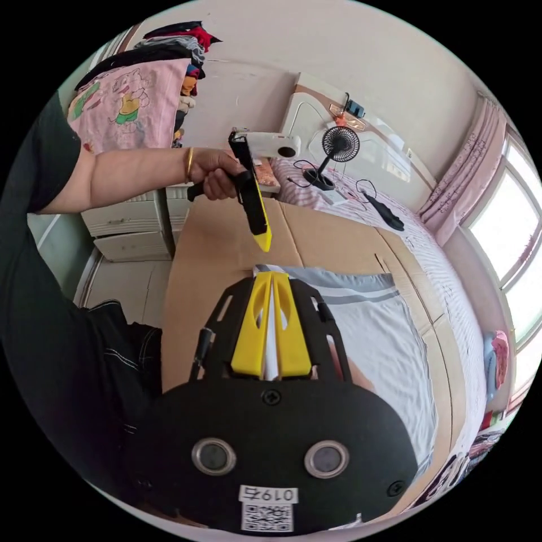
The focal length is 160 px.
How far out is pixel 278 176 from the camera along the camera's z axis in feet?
3.061

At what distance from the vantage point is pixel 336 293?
411 millimetres

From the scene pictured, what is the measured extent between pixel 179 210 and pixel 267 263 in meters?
0.876

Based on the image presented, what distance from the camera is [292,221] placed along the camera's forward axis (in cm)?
55.7

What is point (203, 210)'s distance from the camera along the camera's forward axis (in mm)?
478

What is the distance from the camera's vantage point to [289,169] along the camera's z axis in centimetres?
96.3

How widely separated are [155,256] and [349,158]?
1.646 metres

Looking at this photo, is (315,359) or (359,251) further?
(359,251)

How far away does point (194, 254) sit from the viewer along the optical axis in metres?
0.375

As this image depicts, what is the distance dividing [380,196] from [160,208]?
84.32 inches

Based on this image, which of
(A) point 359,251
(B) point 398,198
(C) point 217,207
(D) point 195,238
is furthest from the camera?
(B) point 398,198

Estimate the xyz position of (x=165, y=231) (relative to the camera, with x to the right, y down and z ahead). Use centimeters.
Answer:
(-80.6, -31.7, 98.8)

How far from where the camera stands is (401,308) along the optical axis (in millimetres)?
468

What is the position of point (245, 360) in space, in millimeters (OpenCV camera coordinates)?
(-12, 38, 62)

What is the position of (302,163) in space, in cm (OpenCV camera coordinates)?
(23.1, -88.0, 107.0)

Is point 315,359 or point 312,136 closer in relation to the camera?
point 315,359

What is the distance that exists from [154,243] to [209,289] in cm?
106.0

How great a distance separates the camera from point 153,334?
299mm

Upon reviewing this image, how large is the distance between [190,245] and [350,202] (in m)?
1.079

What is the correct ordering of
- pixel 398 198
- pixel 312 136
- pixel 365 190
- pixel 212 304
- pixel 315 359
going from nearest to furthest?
1. pixel 315 359
2. pixel 212 304
3. pixel 312 136
4. pixel 365 190
5. pixel 398 198

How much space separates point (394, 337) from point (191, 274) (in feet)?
2.003

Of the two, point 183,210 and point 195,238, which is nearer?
point 195,238

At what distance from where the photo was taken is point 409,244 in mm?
1049
